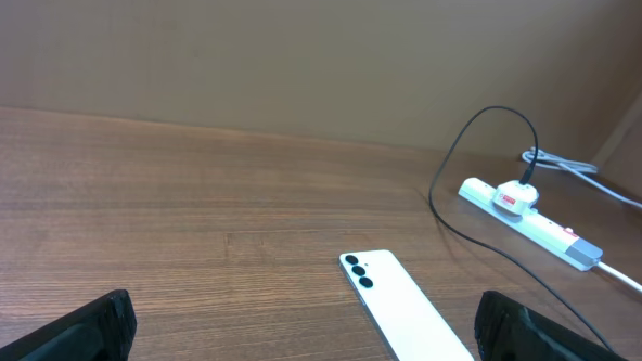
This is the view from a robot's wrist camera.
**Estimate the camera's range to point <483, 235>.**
49.8 cm

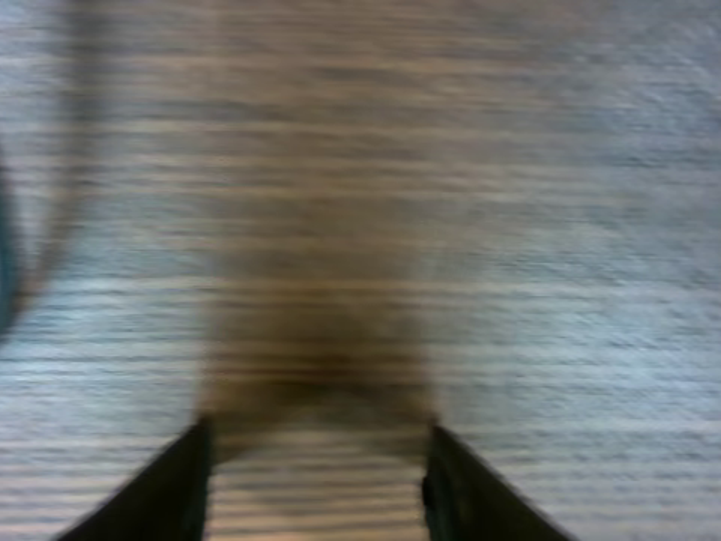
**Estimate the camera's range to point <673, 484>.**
11.0 cm

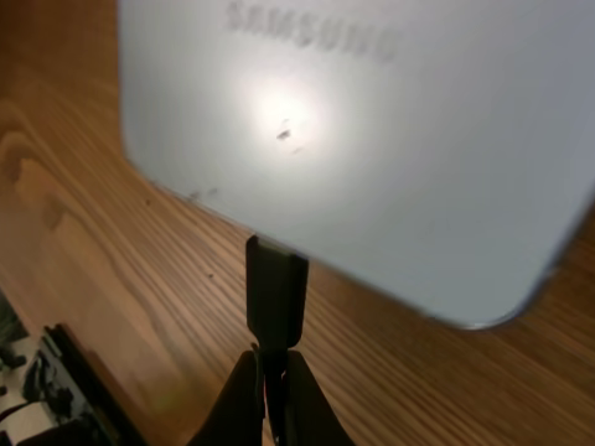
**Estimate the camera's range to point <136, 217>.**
37.9 cm

